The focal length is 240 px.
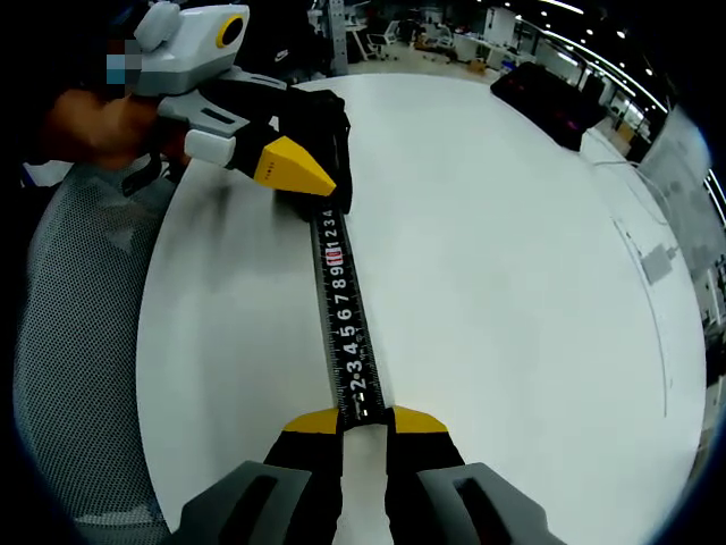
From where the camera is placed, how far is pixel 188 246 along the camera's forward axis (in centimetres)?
18.1

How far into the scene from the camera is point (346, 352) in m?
0.115

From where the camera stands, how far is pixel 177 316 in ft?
0.504

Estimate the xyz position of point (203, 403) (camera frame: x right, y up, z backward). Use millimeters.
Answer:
(-114, -81, -127)

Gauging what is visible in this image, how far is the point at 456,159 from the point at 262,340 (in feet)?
0.775

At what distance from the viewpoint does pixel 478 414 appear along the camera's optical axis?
0.395ft

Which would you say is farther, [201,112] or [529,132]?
[529,132]

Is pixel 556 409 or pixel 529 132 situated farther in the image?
pixel 529 132

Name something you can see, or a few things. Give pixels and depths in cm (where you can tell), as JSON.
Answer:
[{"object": "blade", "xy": [342, 308], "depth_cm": 12.5}, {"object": "mesh chair", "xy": [79, 342]}, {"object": "case", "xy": [327, 124], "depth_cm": 14.0}]

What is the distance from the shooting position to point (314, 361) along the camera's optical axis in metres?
0.139

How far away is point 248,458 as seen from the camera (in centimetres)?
11.4

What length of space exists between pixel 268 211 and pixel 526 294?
21.9cm

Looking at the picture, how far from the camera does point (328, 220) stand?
0.521 ft

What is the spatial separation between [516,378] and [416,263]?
4.12 inches

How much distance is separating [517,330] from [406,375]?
0.083 meters

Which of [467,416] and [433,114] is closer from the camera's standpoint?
[467,416]

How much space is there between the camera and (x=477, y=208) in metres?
0.180

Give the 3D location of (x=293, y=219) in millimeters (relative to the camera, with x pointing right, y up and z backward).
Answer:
(-58, 56, -184)
